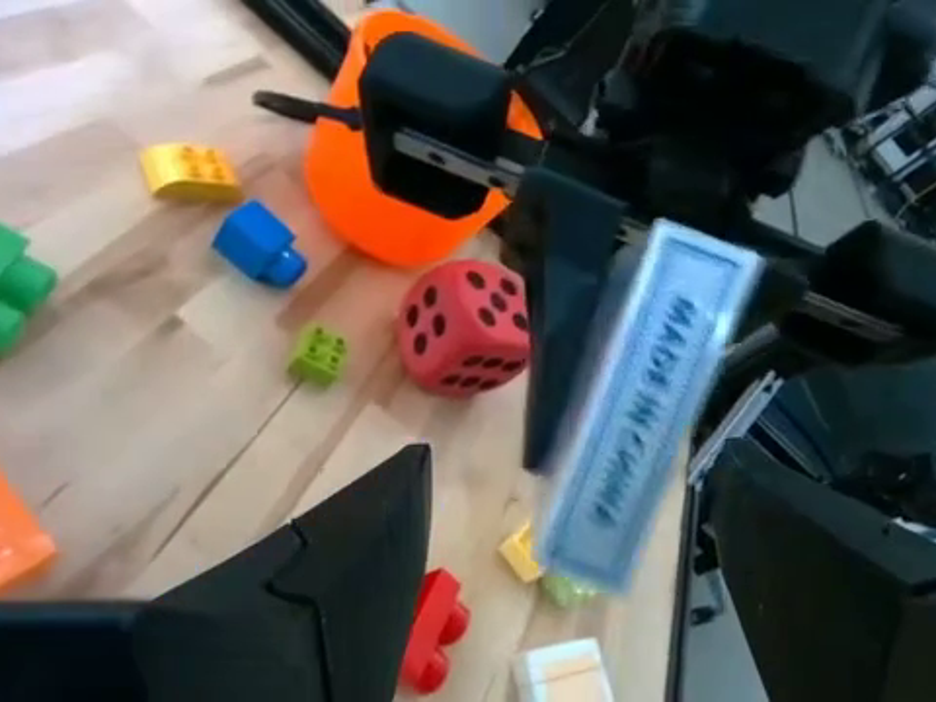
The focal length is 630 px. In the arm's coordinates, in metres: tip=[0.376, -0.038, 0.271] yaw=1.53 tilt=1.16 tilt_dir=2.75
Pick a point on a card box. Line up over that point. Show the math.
Card box: pixel (632, 408)
Spot straight below the gripper: below the image
Gap right in the image ≈ 0.007 m
Gap up in the image ≈ 0.009 m
Image right, in the arm's axes = (cos(yaw), sin(yaw)) = (cos(1.53), sin(1.53)) = (0.041, 0.999)
Image up, in the arm's axes = (-sin(yaw), cos(yaw)) = (-0.999, 0.041)
Move = gap right × image right + gap up × image up = 0.007 × (0.041, 0.999) + 0.009 × (-0.999, 0.041) = (-0.009, 0.007) m
Goal = tip + move = (0.376, -0.038) + (-0.009, 0.007) = (0.367, -0.031) m
Length of the move = √((-0.009)² + 0.007²) = 0.011 m
Lined up to begin with (within 0.02 m)? 0.011 < 0.02, so yes
